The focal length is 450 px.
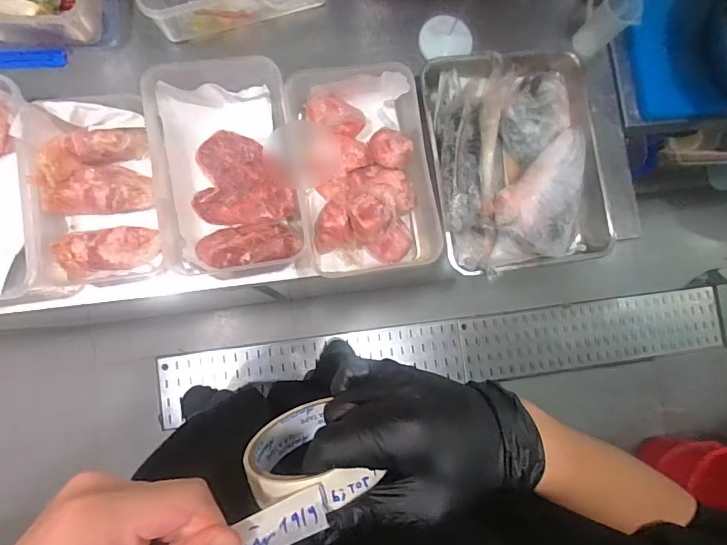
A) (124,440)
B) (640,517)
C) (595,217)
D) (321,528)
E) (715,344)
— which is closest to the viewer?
(321,528)

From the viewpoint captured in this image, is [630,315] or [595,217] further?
[630,315]

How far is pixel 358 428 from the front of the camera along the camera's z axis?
236mm

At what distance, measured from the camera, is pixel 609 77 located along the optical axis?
681 mm

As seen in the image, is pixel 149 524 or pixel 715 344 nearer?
pixel 149 524

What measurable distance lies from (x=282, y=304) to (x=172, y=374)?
384mm

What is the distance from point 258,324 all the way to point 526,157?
0.969 meters

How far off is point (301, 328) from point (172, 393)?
0.421m

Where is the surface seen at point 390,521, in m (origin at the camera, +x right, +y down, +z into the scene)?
(0.015, 0.133, 0.238)

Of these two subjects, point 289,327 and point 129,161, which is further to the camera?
point 289,327

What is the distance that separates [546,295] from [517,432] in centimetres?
180.4

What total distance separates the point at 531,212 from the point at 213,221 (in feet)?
1.319

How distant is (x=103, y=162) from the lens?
1.778 ft

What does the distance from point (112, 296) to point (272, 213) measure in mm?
244

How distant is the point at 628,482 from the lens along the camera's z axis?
318mm

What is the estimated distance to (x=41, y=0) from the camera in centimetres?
53.0

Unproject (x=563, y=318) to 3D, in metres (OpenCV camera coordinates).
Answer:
(0.697, 0.159, 1.549)

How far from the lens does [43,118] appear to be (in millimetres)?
504

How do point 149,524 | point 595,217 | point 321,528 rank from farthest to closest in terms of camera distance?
point 595,217
point 321,528
point 149,524

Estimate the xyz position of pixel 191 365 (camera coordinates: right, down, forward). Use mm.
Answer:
(-512, 277, 1329)

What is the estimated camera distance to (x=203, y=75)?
1.848 feet

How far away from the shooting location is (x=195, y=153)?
1.905 feet

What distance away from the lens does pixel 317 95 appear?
55.2cm
